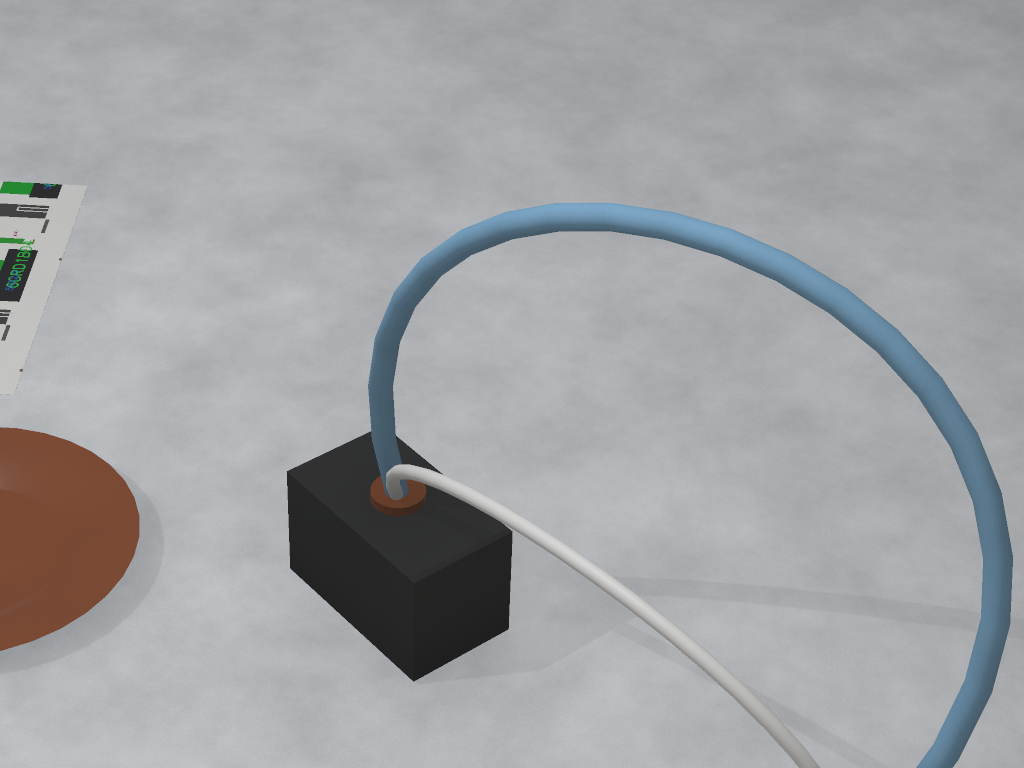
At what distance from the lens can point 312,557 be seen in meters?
1.15

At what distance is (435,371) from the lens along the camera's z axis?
1314 millimetres

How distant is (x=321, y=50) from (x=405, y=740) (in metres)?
0.64

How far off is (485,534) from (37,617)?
0.725ft

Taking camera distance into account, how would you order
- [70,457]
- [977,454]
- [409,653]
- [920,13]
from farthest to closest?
[920,13]
[70,457]
[409,653]
[977,454]

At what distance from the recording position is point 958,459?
0.86 m

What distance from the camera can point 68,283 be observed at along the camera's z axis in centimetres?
136.9

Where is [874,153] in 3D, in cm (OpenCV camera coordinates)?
(23.2, -14.8, 151.0)

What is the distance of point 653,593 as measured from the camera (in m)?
1.18

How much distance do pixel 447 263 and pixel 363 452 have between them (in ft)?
0.69

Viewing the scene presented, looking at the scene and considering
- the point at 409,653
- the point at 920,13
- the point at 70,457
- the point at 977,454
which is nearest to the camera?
the point at 977,454

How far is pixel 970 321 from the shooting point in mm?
1367

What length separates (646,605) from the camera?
0.91 meters

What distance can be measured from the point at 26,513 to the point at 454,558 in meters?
0.25

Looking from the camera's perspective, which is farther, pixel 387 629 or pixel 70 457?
pixel 70 457

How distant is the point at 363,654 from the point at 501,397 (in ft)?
0.70

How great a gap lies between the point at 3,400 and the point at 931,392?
1.984 ft

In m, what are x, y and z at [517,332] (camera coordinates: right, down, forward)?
(0.003, -0.029, 1.345)

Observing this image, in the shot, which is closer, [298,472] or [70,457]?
[298,472]

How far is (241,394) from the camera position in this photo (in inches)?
50.86

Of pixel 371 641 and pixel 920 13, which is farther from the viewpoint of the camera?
pixel 920 13

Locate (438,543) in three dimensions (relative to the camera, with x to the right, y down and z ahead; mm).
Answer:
(-34, 74, 1099)

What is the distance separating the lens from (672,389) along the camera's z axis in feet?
4.29
